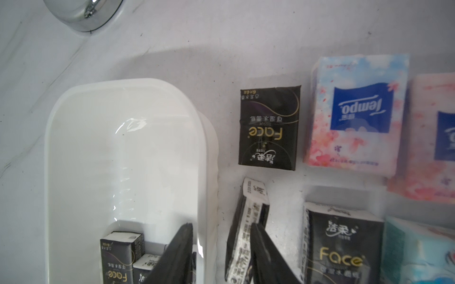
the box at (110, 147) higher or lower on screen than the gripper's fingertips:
higher
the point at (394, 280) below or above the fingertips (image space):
below
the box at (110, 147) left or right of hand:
left
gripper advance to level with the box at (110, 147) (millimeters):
115
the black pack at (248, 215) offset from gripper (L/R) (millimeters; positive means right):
+18
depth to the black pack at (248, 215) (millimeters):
116
